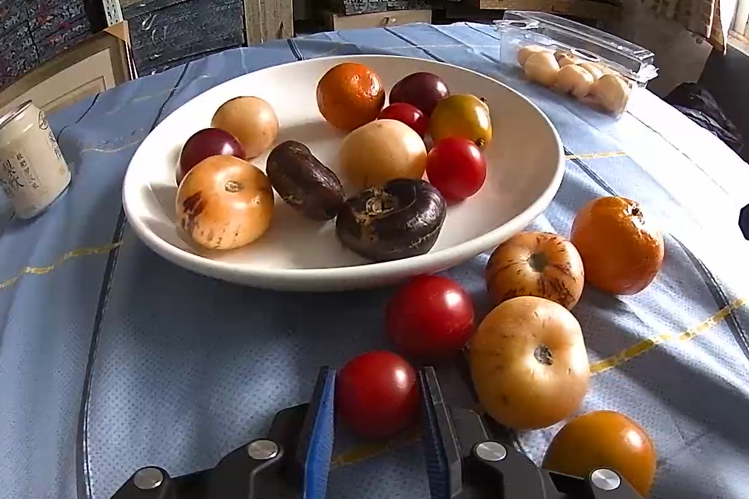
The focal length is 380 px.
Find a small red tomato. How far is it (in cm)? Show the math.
Location: (376, 393)
Edge pixels: (378, 350), (378, 438)
Size in pixels = 438 − 350 = 88 px
Actual size ≈ 2.8 cm
Distance from the camera = focal length × actual size / size in pixels = 380 × 2.8 / 88 = 12.1 cm
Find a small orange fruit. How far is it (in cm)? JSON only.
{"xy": [600, 449], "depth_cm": 8.6}
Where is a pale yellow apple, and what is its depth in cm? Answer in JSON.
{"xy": [529, 362], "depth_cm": 11.0}
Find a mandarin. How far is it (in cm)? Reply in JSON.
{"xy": [616, 244], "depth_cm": 14.1}
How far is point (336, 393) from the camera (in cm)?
11.7
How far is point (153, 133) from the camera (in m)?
0.21
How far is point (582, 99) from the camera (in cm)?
33.3
